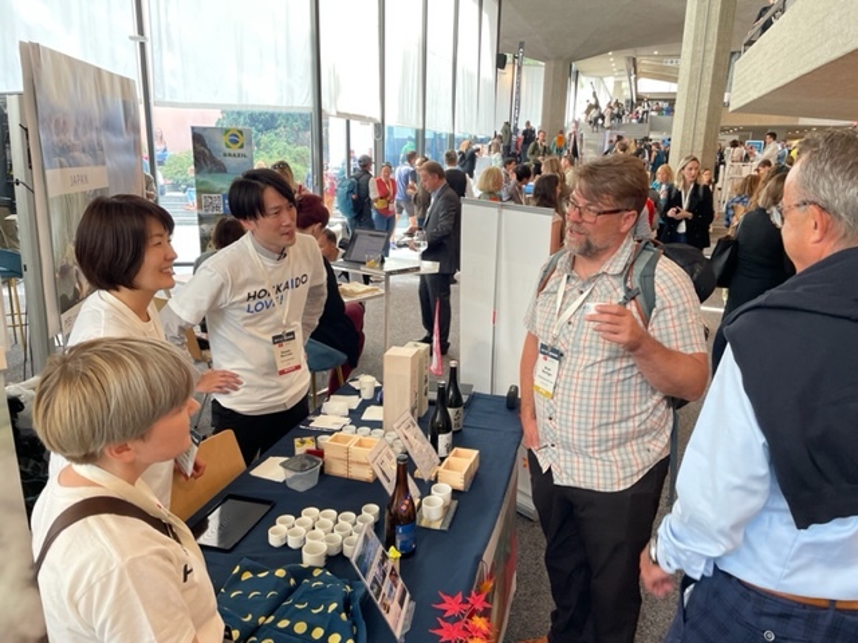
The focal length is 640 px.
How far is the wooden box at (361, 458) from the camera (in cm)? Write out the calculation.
Endpoints: (364, 436), (360, 481)
Actual size ≈ 14.9 cm
Size in pixels = √((364 − 360)² + (481 − 436)²) = 45 px
Distance = focal length × actual size / size in pixels = 640 × 14.9 / 45 = 211.9 cm
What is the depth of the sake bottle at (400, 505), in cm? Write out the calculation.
Endpoints: (401, 453), (401, 557)
Actual size ≈ 28.1 cm
Size in pixels = 557 − 453 = 104 px
Distance = focal length × actual size / size in pixels = 640 × 28.1 / 104 = 172.9 cm
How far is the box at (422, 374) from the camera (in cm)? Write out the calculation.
Endpoints: (409, 341), (424, 415)
Actual size ≈ 31.9 cm
Size in pixels = √((424 − 409)² + (415 − 341)²) = 76 px
Distance = focal length × actual size / size in pixels = 640 × 31.9 / 76 = 268.6 cm
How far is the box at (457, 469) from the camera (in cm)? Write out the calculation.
Endpoints: (471, 448), (453, 489)
Actual size ≈ 14.9 cm
Size in pixels = √((471 − 453)² + (489 − 448)²) = 45 px
Distance = focal length × actual size / size in pixels = 640 × 14.9 / 45 = 211.9 cm
